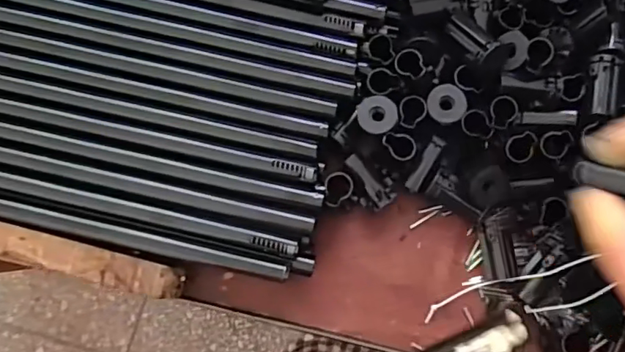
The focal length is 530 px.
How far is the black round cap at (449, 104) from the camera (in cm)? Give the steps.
Opposite edges: (446, 83), (446, 124)
True span ≈ 2.3 cm
Span in the image = 124 - 83 = 41 px
Distance = focal length × true span / span in the image = 530 × 2.3 / 41 = 29.7 cm
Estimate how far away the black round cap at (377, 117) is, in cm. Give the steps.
Opposite edges: (356, 115), (398, 115)
True span ≈ 2.3 cm
Span in the image = 398 - 356 = 42 px
Distance = focal length × true span / span in the image = 530 × 2.3 / 42 = 29.0 cm
